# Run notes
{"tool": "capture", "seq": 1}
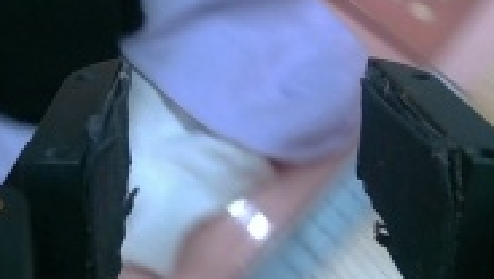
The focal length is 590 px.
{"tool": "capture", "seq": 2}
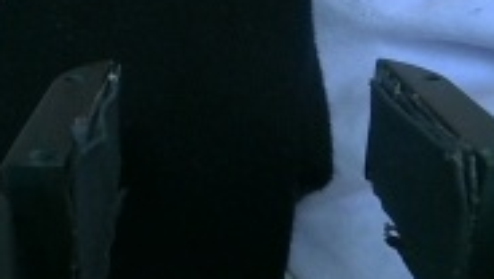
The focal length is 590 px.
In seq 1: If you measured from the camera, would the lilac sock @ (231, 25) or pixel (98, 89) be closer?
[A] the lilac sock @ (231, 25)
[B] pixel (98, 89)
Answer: B
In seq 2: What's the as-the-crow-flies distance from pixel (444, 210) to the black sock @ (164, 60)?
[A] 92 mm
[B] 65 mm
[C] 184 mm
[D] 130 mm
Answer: B
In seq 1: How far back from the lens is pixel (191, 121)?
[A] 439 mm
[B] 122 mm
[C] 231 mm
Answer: C
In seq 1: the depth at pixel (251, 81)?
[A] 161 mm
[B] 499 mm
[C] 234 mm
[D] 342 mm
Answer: C
